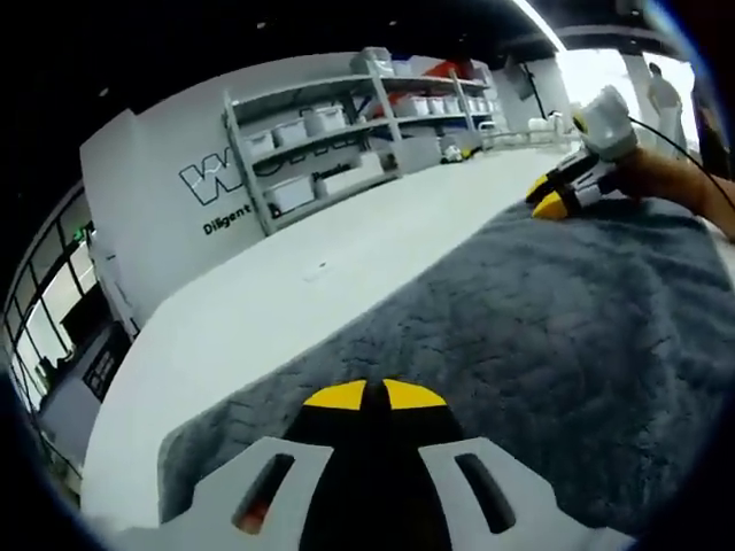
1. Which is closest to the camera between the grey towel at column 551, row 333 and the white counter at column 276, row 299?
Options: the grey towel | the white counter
the grey towel
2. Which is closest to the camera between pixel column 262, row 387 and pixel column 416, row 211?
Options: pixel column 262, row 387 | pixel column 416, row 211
pixel column 262, row 387
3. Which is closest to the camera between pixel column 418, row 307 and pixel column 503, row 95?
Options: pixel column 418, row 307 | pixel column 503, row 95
pixel column 418, row 307
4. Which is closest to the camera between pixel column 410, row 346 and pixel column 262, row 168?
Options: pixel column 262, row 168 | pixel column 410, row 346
pixel column 410, row 346
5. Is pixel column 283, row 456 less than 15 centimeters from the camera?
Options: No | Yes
Yes
